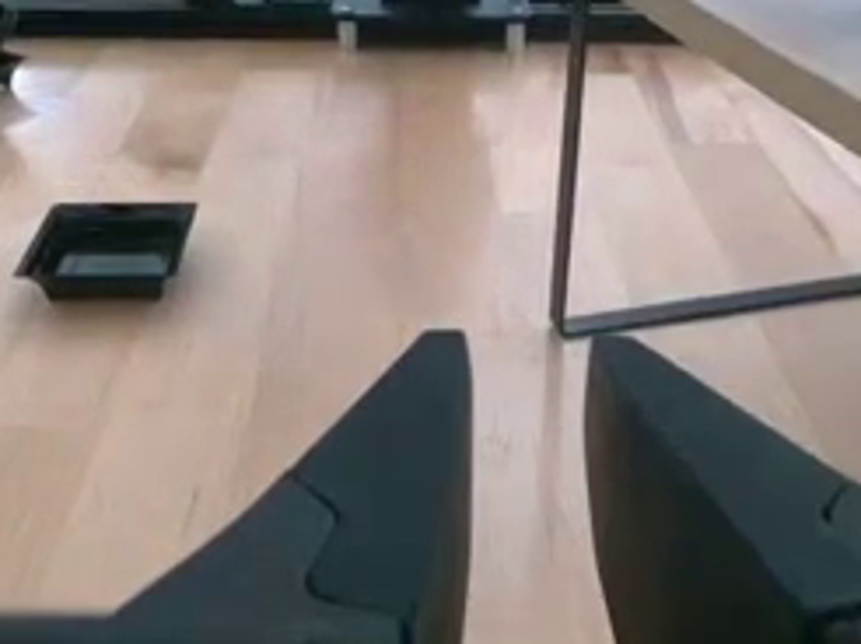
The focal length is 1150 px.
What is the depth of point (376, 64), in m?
0.759
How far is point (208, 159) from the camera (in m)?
0.626
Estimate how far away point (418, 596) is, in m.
0.062
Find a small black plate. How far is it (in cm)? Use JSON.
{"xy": [110, 246], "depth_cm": 52.3}
